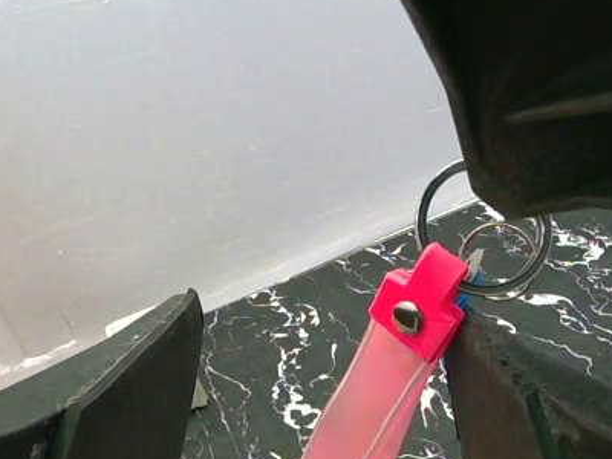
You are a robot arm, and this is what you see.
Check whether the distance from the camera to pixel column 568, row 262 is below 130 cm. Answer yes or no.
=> yes
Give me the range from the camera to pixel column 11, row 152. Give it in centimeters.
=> Estimated at 49.7 cm.
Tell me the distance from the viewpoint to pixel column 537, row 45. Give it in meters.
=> 0.083 m, roughly.
